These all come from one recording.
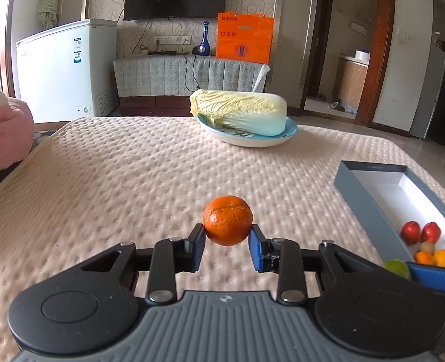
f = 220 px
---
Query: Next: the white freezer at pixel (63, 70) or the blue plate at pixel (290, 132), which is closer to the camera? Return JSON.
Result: {"answer": "blue plate"}
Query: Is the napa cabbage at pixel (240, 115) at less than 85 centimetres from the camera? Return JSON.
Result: {"answer": true}
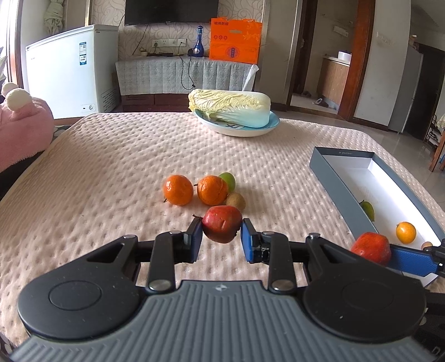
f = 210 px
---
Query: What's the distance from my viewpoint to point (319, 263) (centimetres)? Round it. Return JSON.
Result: {"answer_cm": 7}
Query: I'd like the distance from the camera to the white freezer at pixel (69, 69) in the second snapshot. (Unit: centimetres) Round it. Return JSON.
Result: {"answer_cm": 120}
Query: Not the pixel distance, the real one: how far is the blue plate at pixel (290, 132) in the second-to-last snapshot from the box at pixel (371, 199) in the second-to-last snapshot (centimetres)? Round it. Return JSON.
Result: {"answer_cm": 22}
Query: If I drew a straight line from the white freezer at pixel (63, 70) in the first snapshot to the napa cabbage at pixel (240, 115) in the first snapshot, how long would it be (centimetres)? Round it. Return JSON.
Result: {"answer_cm": 163}
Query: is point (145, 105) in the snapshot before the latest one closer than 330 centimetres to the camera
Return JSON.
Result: {"answer": true}
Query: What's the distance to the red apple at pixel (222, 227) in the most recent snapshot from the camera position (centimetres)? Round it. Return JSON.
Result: {"answer_cm": 14}
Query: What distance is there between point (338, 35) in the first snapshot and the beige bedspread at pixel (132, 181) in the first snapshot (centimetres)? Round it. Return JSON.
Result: {"answer_cm": 374}
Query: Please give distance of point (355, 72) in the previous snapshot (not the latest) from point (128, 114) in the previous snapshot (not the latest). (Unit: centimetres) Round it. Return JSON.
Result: {"answer_cm": 295}
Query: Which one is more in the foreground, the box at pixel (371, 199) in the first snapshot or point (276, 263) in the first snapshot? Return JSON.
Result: {"answer": "point (276, 263) in the first snapshot"}
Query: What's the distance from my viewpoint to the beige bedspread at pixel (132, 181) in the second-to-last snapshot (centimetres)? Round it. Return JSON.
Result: {"answer_cm": 29}
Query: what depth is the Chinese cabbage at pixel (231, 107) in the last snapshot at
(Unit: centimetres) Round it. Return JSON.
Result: {"answer_cm": 44}
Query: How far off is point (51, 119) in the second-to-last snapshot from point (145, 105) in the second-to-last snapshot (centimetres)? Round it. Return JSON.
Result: {"answer_cm": 87}
